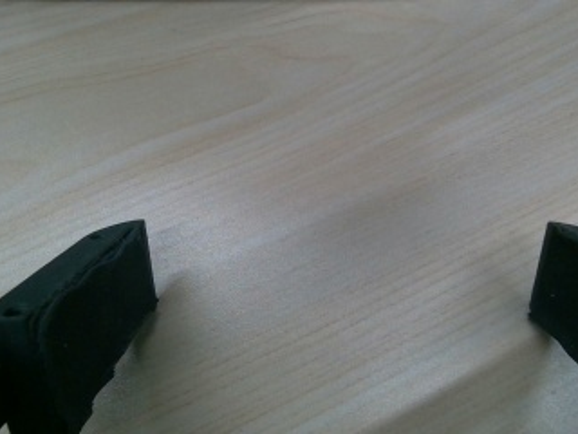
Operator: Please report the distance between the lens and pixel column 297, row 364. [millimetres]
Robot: About 94 mm
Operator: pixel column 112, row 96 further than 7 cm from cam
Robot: Yes
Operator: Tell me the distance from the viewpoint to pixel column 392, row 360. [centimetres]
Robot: About 9.3 cm
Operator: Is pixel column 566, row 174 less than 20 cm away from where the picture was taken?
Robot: Yes
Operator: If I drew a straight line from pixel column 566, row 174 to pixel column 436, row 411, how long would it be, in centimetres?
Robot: About 7.9 cm
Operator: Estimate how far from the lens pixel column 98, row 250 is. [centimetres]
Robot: About 7.4 cm
